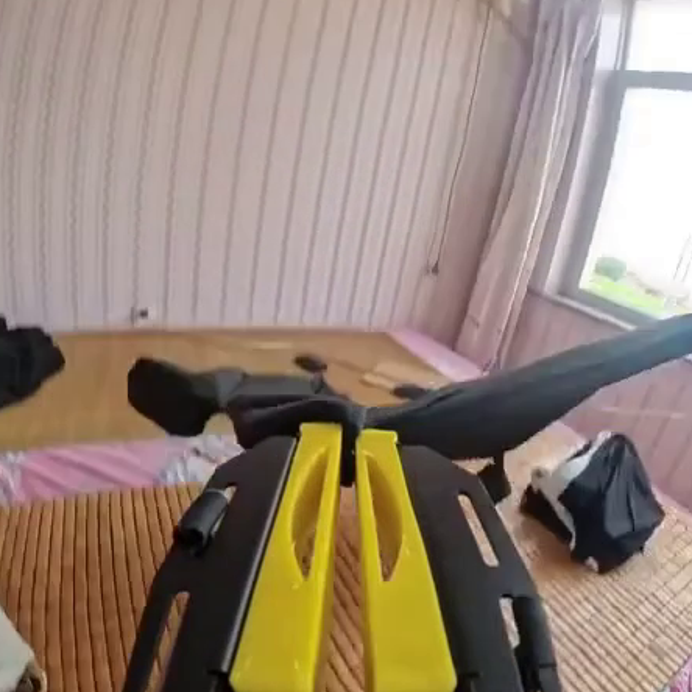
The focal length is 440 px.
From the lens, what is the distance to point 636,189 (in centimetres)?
199.5

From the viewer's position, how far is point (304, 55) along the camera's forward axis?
5.324 feet

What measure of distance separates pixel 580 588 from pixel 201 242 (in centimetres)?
175.7

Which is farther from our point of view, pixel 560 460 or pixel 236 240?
pixel 236 240

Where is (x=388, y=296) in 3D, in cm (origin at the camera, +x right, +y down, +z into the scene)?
(22.5, -26.3, 232.9)

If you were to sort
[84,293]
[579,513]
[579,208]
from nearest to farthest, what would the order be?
[579,513]
[84,293]
[579,208]

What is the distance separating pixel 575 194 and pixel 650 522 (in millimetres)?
1837

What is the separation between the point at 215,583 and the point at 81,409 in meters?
1.27

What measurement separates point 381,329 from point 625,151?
169.4 centimetres

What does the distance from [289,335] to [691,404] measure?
1884mm

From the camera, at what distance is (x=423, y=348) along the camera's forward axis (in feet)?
7.22

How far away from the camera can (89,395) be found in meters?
1.18

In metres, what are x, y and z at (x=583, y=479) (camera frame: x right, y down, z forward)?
(0.590, 0.311, 0.952)

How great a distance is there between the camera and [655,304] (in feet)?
6.35

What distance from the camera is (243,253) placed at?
1.86 meters

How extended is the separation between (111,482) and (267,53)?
1.63 meters

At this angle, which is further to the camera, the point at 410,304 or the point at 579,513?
the point at 410,304

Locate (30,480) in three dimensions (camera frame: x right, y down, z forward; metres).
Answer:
(-0.701, 0.267, 0.791)

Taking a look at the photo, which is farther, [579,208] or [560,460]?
[579,208]

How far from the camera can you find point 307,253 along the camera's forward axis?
2006 millimetres

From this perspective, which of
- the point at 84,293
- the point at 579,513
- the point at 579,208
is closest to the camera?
the point at 579,513

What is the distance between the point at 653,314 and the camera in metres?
1.94

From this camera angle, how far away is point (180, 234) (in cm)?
168.8
